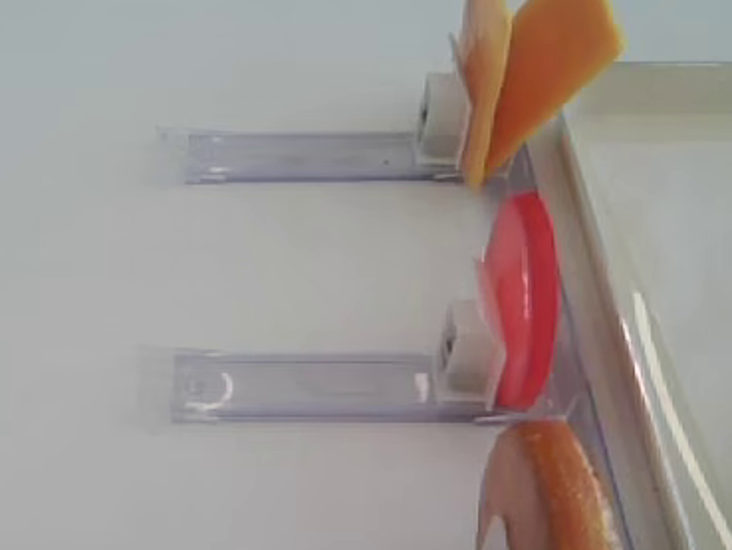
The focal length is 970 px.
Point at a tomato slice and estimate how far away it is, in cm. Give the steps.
Location: (520, 259)
Edges: (513, 198), (534, 401)
Apparent size = √((534 − 513)² + (401 − 198)²) = 204 px
Physical size ≈ 7.5 cm
Distance = focal length × physical size ÷ apparent size = 970 × 7.5 ÷ 204 = 35.7 cm
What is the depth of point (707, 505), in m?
0.367
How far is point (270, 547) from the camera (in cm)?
36.1
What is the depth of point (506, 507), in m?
0.294
